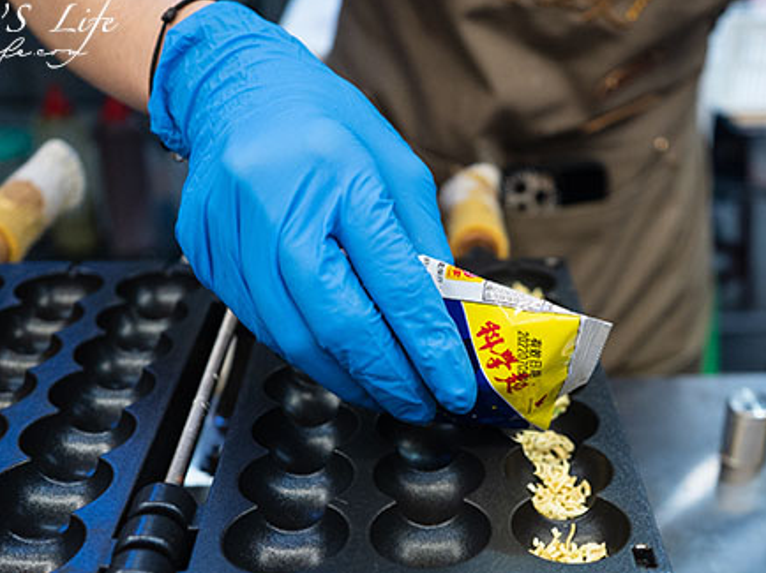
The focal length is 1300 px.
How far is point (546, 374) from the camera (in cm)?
46.8
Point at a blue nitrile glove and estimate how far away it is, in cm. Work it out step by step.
Location: (309, 214)
Edge pixels: (189, 16), (433, 415)
Size in pixels = sqrt((433 - 189)^2 + (415 - 16)^2) = 468 px
Actual size ≈ 17.4 cm
Depth = focal length * actual size / size in pixels = 1300 * 17.4 / 468 = 48.3 cm
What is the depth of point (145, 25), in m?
0.54
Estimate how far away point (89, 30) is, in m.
0.55
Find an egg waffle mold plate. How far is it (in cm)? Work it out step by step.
Location: (406, 522)
Edge pixels: (198, 526), (653, 519)
Size in pixels = sqrt((653 - 198)^2 + (526 - 519)^2) = 455 px
Actual size ≈ 15.6 cm
Depth = focal length * actual size / size in pixels = 1300 * 15.6 / 455 = 44.6 cm
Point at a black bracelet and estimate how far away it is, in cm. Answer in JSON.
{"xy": [166, 25], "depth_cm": 53.7}
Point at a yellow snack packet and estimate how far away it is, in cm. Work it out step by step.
Location: (518, 346)
Edge pixels: (422, 256), (569, 394)
Size in pixels = sqrt((569 - 422)^2 + (394 - 256)^2) = 202 px
Actual size ≈ 7.2 cm
Depth = focal length * actual size / size in pixels = 1300 * 7.2 / 202 = 46.3 cm
